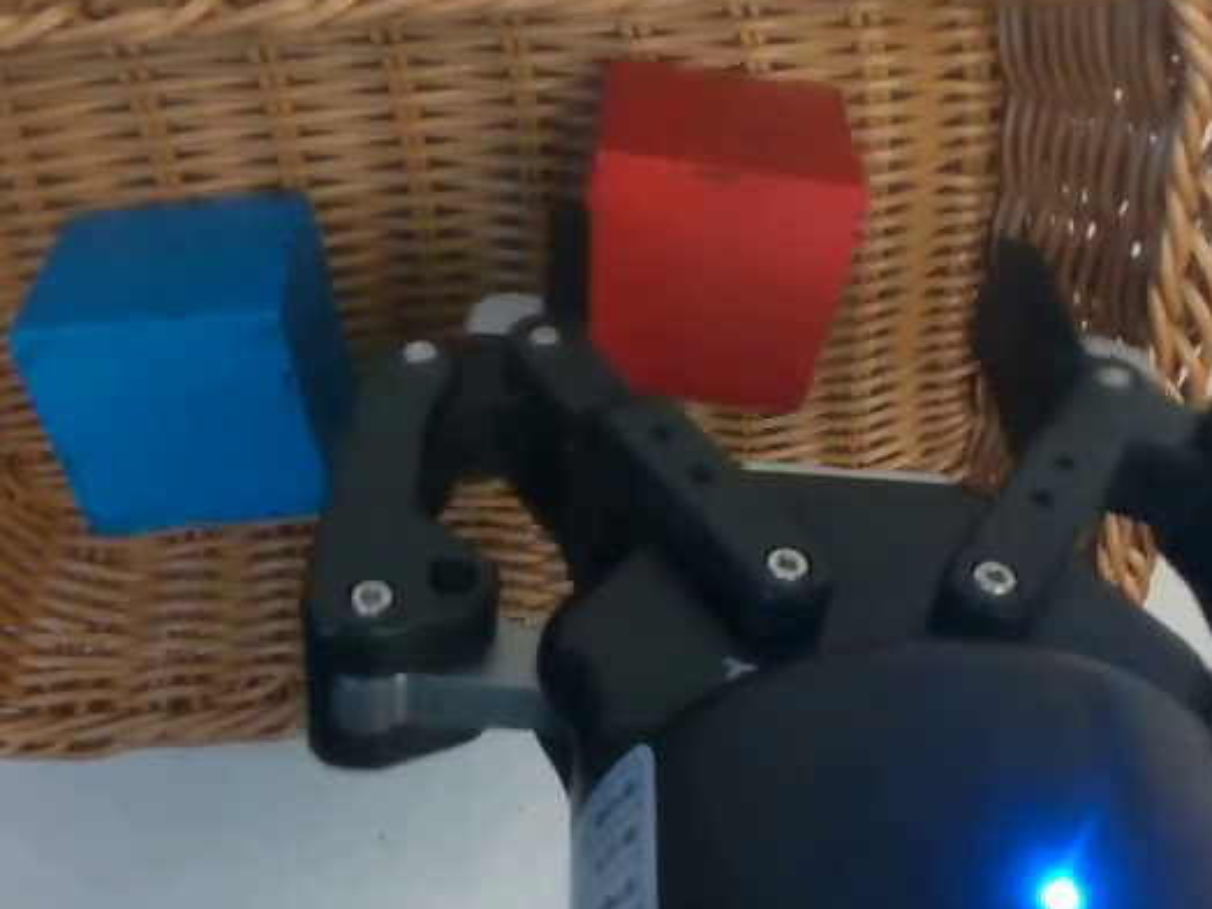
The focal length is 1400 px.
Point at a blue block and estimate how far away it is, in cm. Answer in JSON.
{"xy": [179, 338], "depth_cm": 25.7}
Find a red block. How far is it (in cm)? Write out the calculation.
Pixel: (727, 176)
Edges: (593, 217), (847, 256)
Size in the image = √((847 − 593)² + (256 − 217)²) = 257 px
Real size ≈ 4.4 cm
Distance from the camera = focal length × real size ÷ size in the image = 1400 × 4.4 ÷ 257 = 24.0 cm
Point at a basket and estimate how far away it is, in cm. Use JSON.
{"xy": [1046, 49], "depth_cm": 27.2}
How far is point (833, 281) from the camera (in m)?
0.246
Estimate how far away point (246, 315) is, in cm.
25.5
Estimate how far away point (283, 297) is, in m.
0.260
